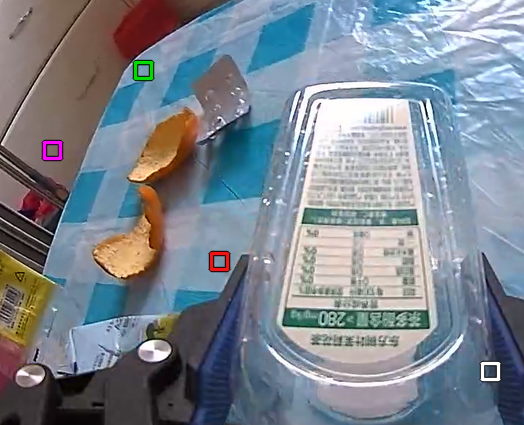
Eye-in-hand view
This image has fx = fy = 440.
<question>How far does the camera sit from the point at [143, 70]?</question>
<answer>19 inches.</answer>
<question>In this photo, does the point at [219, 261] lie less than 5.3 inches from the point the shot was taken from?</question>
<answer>No.</answer>
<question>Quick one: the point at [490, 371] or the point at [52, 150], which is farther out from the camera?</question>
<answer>The point at [52, 150].</answer>
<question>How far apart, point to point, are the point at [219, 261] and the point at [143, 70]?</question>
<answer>12 inches.</answer>
